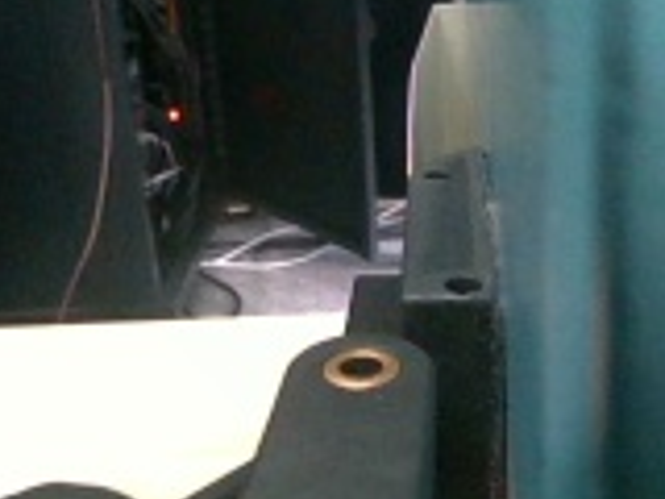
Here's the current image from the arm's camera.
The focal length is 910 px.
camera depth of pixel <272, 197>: 2.0 m
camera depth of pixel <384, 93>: 1.9 m
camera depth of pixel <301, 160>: 1.8 m
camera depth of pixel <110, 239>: 1.4 m
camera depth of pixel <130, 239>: 1.5 m
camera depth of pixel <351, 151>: 1.6 m
